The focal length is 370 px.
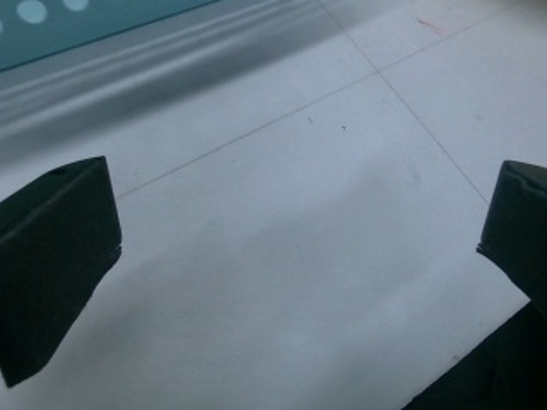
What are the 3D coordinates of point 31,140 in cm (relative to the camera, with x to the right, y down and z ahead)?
(-8.8, -2.3, 13.4)

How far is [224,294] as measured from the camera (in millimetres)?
122

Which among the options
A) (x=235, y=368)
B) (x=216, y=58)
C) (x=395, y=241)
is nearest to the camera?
(x=235, y=368)

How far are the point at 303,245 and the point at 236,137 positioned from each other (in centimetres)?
4.9

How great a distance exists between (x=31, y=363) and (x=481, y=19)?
224mm

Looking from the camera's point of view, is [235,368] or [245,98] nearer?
[235,368]

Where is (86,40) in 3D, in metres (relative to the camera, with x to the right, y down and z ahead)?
(-0.076, -0.067, 0.150)

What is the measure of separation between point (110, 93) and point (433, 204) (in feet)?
0.437

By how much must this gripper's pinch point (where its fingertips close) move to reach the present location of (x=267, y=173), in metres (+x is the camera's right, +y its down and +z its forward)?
(-0.007, -0.007, 0.032)

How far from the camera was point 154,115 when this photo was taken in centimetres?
14.4

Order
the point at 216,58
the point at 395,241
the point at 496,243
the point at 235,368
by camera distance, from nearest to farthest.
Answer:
the point at 496,243 < the point at 235,368 < the point at 395,241 < the point at 216,58

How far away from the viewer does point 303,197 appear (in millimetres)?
138

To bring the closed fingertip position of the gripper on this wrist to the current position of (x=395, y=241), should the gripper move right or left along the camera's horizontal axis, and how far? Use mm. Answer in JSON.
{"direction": "right", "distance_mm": 40}

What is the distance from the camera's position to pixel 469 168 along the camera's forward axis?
15.1 cm

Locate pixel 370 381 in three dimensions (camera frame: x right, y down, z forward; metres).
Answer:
(0.031, 0.056, 0.117)

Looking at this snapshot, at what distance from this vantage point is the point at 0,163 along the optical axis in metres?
0.130

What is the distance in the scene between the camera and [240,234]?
5.12 inches

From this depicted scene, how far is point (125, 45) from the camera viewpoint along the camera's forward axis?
0.154 m

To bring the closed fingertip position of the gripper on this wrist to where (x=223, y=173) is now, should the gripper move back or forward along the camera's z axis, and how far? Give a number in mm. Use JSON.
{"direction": "forward", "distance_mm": 30}

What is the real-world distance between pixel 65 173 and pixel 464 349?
13.0 centimetres

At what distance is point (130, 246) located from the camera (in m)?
0.124

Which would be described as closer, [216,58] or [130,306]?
[130,306]

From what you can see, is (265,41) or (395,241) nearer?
(395,241)

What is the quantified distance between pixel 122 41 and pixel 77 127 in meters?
0.044

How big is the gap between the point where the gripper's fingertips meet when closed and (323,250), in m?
0.034

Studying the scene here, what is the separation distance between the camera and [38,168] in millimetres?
131

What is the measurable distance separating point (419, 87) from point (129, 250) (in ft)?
0.450
